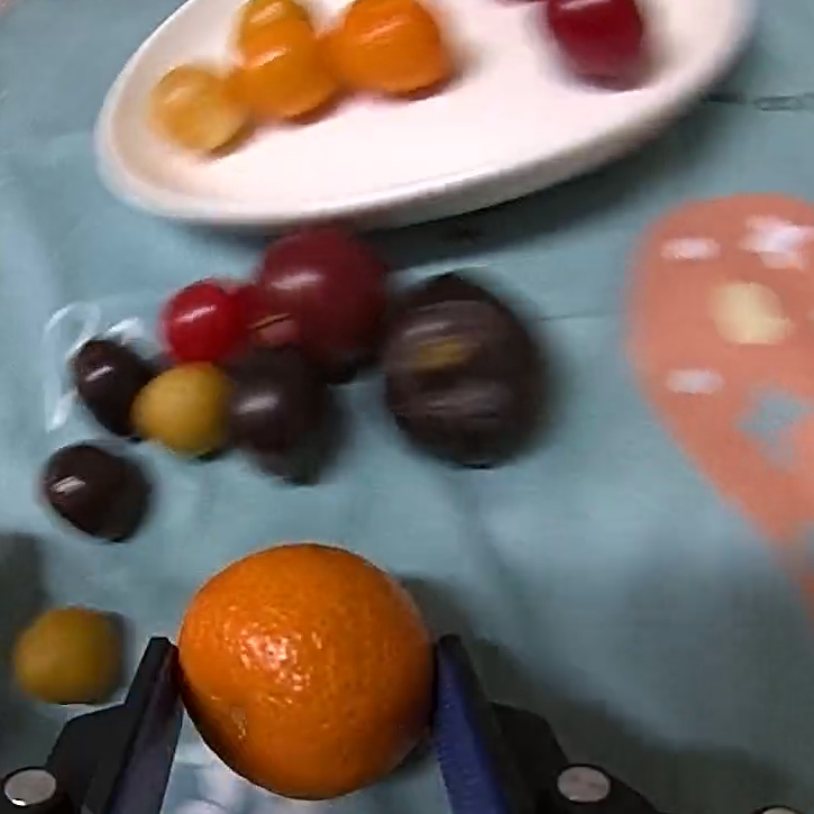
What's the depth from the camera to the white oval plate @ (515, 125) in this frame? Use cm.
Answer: 19.5cm.
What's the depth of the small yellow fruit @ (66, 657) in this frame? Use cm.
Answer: 16.2cm.
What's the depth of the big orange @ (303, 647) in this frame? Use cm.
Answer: 10.3cm.
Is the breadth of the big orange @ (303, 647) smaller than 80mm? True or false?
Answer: True.
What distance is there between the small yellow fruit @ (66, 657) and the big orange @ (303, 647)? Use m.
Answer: 0.086m.
